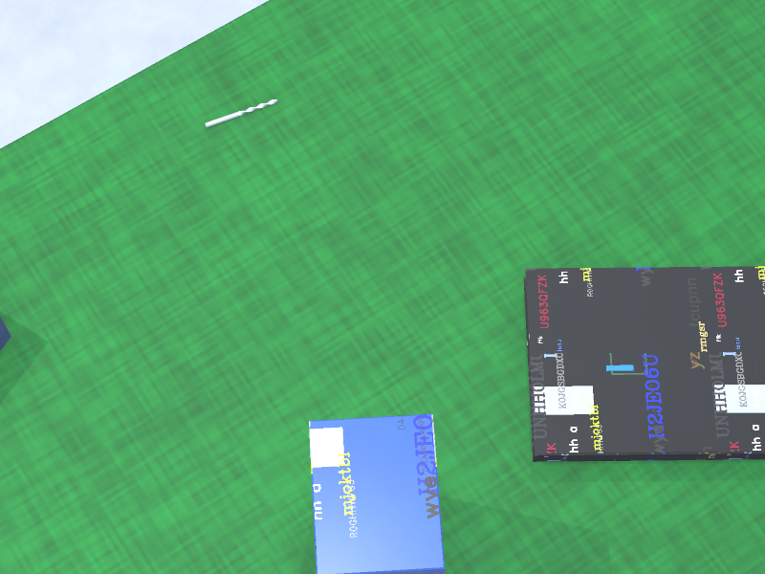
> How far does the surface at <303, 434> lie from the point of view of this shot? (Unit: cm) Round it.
About 108 centimeters
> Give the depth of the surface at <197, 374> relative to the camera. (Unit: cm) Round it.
About 110 centimeters
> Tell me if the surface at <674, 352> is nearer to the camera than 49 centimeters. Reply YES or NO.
NO
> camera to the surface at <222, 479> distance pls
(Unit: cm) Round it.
About 107 centimeters
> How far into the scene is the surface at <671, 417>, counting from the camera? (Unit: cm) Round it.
About 107 centimeters
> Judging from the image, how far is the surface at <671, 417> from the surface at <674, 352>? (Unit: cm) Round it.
About 4 centimeters
